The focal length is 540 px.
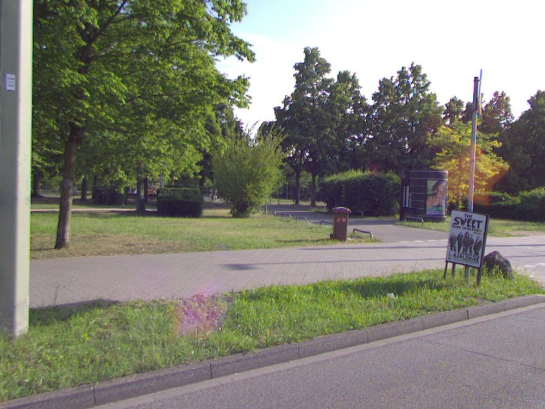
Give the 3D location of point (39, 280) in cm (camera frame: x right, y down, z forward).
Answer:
(-323, 101, 765)

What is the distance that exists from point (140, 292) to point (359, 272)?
412 centimetres

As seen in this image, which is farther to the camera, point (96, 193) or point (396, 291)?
point (96, 193)

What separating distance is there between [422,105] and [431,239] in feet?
110

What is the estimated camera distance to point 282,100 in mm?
48119

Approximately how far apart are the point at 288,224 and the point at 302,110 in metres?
25.6

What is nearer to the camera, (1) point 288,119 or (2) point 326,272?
(2) point 326,272

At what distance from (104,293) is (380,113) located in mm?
50902

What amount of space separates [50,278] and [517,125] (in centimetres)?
5275

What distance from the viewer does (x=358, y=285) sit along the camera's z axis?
7962 millimetres

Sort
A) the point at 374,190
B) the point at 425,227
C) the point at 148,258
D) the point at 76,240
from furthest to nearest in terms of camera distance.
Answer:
the point at 374,190
the point at 425,227
the point at 76,240
the point at 148,258

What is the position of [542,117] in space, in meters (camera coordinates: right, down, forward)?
(28.26, -8.78, 55.33)

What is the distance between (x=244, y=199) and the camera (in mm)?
28650

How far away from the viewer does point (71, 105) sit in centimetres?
979

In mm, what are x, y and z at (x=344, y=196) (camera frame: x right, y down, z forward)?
(4490, -461, 33545)

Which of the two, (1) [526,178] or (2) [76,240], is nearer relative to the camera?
(2) [76,240]

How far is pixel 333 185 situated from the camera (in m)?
36.6

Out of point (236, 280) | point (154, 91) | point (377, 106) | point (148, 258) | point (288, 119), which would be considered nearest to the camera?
point (236, 280)

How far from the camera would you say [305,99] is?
50896 mm

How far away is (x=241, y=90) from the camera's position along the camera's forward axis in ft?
42.8

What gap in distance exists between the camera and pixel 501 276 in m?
9.31

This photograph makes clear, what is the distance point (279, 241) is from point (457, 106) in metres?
41.2

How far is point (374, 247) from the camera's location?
1352 centimetres
